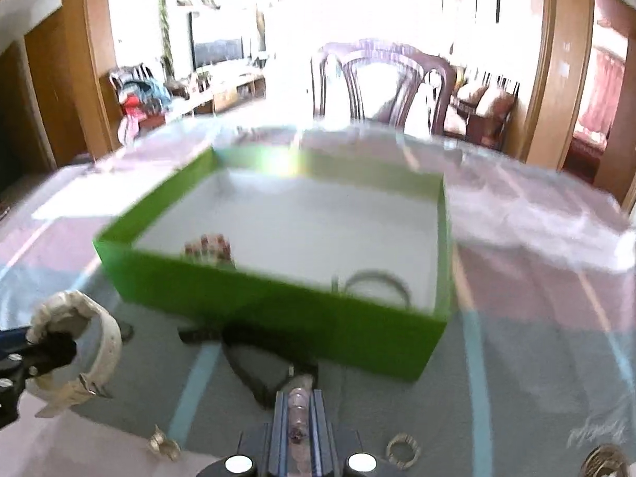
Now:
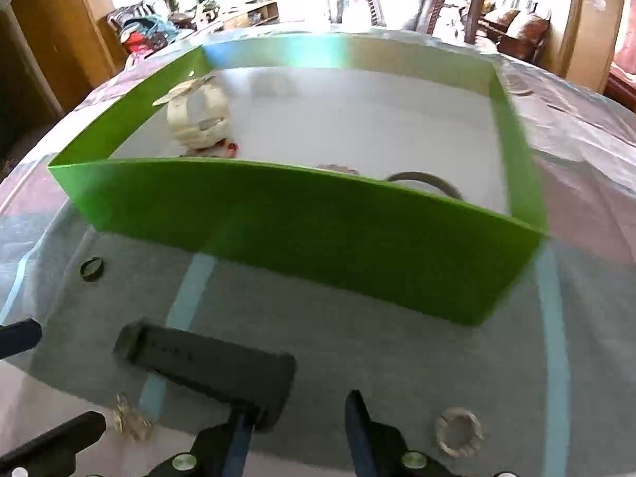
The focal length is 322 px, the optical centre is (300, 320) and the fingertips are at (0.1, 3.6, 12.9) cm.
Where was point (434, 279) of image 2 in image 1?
[377, 349]
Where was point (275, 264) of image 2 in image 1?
[264, 338]
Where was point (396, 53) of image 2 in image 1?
[363, 168]
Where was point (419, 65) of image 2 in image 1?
[381, 178]
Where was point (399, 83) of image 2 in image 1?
[363, 193]
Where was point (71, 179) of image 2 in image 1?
[108, 257]
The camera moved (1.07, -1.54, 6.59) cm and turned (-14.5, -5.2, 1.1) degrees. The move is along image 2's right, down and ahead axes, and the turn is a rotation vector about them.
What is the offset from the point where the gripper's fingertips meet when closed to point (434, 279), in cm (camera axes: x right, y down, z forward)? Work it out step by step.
Match in image 1: (377, 349)
Lens distortion: too large to triangulate
Depth ~ 12.5 cm
Right of the camera ~ 5.6 cm
Down from the camera ~ -1.7 cm
From the fingertips = (right, down, depth) - fingertips = (5.6, -1.7, 12.5) - (0.1, 3.6, 12.9) = (5.5, -5.3, -0.4) cm
Between the fingers? no
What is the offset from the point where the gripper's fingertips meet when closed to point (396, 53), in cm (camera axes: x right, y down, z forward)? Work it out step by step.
Match in image 1: (363, 168)
Lens distortion: too large to triangulate
Depth ~ 18.3 cm
Right of the camera ~ 7.7 cm
Down from the camera ~ -21.4 cm
From the fingertips = (right, down, depth) - fingertips = (7.7, -21.4, 18.3) - (0.1, 3.6, 12.9) = (7.6, -25.0, 5.4) cm
Between the fingers? no
